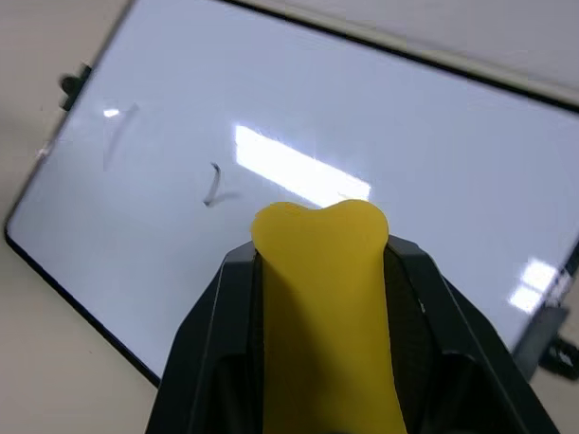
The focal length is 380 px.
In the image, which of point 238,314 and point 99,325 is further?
point 99,325

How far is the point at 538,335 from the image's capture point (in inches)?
5.51

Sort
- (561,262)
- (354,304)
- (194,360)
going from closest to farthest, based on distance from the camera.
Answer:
(194,360) → (354,304) → (561,262)

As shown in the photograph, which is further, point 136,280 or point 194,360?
point 136,280

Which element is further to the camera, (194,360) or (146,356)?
(146,356)

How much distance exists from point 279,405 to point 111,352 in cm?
16.5

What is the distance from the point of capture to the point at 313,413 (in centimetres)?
8.0

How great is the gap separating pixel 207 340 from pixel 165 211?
6.40 inches

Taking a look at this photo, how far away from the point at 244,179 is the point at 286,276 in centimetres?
12.0

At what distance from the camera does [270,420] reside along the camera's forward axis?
0.08 meters

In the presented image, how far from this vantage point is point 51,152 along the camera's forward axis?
256mm

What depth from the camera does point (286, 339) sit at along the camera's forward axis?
0.276 feet

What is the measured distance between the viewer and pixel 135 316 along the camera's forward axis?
204 mm

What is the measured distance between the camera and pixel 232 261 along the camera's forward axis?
0.269 feet

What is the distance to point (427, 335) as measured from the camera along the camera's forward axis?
0.211 ft

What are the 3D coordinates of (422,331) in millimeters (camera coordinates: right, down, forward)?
(23, 20, 66)

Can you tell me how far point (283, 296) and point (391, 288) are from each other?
24 millimetres

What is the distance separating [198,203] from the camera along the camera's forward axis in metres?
0.21

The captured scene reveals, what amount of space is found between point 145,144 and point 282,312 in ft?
0.59

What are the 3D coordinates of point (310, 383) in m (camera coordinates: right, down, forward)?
(0.004, 0.036, 0.081)

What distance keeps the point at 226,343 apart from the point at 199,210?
0.494ft

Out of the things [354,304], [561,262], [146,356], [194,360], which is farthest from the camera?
[146,356]

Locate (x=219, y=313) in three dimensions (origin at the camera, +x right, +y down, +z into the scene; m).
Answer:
(-0.013, 0.017, 0.066)
